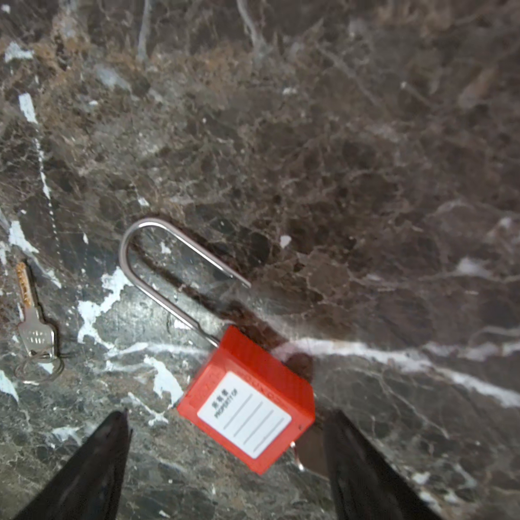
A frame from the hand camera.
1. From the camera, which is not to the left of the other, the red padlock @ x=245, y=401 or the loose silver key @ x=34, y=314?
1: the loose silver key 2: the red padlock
2: the red padlock
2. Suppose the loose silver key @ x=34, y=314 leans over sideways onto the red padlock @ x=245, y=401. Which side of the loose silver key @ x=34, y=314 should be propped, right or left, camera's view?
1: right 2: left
1: right
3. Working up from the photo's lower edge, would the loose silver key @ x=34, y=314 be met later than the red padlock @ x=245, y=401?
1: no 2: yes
2: yes
